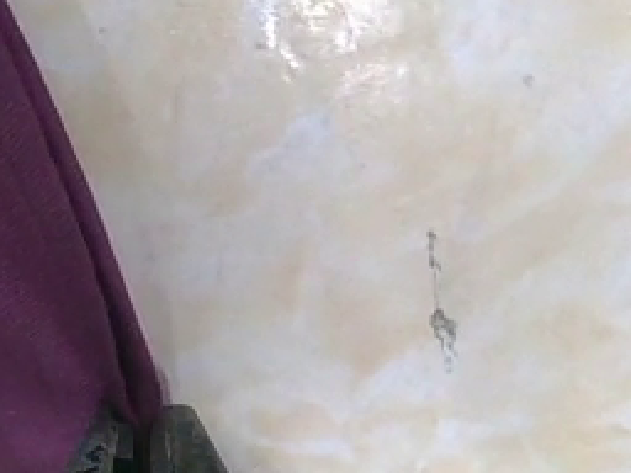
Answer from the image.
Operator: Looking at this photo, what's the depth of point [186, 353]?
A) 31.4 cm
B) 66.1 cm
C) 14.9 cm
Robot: C
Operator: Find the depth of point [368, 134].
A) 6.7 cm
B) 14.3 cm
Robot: B
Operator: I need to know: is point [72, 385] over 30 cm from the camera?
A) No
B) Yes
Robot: A
